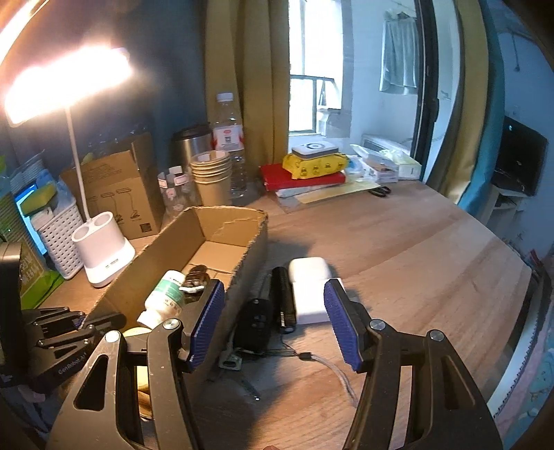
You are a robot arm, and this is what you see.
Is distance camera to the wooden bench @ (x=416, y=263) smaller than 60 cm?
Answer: yes
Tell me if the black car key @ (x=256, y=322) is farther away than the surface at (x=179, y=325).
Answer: yes
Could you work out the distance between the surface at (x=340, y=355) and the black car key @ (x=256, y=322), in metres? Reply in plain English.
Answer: The actual distance between the surface at (x=340, y=355) and the black car key @ (x=256, y=322) is close to 0.096 m.
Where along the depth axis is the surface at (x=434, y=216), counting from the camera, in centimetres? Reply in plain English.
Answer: The surface at (x=434, y=216) appears at a camera distance of 37.1 cm.
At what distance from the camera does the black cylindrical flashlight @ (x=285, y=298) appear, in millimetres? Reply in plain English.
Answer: From the viewpoint of this photo, the black cylindrical flashlight @ (x=285, y=298) is 233 mm away.
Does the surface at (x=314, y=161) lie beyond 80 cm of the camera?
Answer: no
